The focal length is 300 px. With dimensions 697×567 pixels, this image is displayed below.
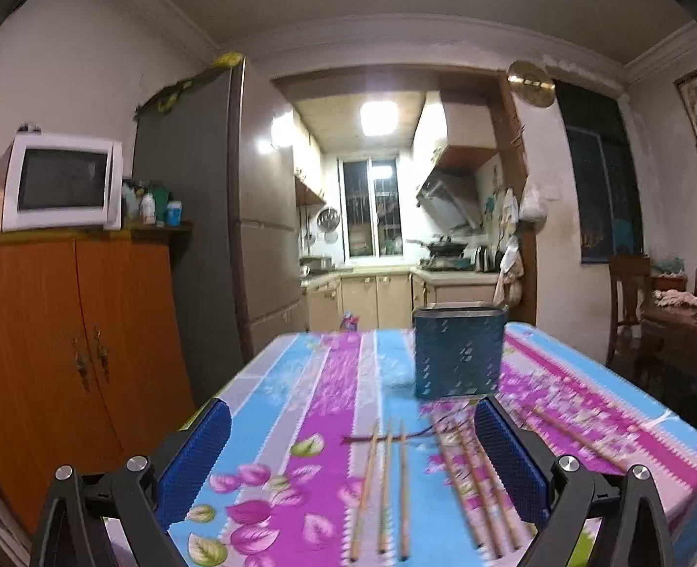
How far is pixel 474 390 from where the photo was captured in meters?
0.431

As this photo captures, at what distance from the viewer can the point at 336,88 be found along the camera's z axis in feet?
5.511

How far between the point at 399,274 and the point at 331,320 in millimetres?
1334

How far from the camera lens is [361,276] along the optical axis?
11.053ft

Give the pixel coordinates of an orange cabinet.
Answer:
(67, 355)

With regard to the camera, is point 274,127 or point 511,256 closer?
point 274,127

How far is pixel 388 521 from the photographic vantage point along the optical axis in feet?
0.687

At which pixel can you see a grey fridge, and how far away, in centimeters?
(214, 222), 98.8 centimeters

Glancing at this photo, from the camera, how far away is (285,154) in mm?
1345

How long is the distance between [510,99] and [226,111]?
158.8 cm

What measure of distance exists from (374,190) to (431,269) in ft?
5.883

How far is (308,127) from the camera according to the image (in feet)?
9.342

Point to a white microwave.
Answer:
[62,188]

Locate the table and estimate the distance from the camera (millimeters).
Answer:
(298, 394), 499 millimeters

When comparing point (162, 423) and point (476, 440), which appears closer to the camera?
point (476, 440)

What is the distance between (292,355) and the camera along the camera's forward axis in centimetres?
71.4

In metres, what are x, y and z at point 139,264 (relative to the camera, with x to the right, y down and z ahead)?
(-0.641, -0.074, 0.770)

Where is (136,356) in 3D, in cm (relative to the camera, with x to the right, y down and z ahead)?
(-63.1, 20.0, 72.1)

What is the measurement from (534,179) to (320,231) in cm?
272.9

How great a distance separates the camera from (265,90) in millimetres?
1096
